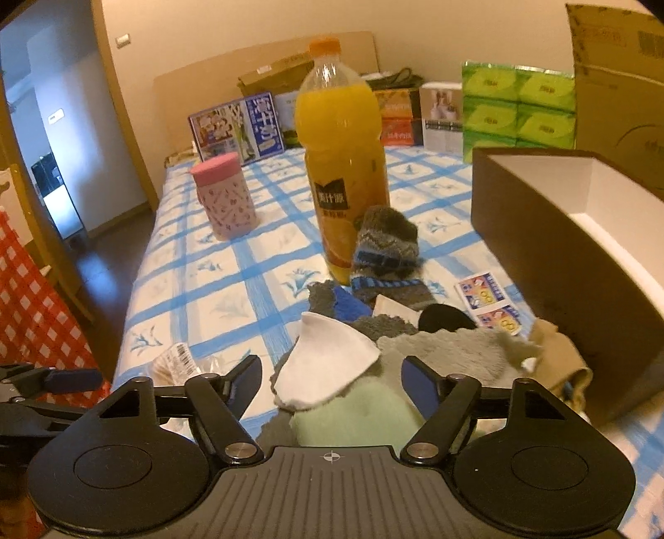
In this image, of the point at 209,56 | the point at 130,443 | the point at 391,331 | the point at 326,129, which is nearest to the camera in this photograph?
the point at 130,443

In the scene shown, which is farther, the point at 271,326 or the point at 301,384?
the point at 271,326

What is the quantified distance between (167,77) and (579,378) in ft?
6.402

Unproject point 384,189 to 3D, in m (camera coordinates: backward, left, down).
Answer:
(-0.319, -0.059, -0.104)

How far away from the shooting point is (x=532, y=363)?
0.760 ft

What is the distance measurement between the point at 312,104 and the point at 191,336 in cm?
29.0

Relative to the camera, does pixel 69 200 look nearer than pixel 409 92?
No

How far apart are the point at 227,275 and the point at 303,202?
23.7 centimetres

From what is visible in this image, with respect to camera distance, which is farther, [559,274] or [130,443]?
[559,274]

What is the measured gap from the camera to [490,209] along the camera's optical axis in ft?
1.139

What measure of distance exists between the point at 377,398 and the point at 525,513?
0.146 meters

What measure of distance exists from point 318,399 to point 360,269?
0.142 meters

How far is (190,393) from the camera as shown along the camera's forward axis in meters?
0.080

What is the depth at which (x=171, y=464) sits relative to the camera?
0.048 meters

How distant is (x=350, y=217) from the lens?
12.48 inches

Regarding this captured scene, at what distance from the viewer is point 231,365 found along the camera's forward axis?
11.77 inches

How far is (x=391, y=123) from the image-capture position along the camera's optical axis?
2.648ft

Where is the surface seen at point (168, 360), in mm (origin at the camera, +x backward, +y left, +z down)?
(-276, 162, 74)

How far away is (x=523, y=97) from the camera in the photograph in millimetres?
464

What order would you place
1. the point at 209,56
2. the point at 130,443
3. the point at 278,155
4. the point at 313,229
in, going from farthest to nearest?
the point at 209,56, the point at 278,155, the point at 313,229, the point at 130,443

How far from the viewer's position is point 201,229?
589 millimetres

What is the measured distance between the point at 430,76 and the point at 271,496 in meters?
1.810

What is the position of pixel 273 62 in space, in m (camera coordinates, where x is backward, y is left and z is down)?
(-1.334, 0.303, -1.199)
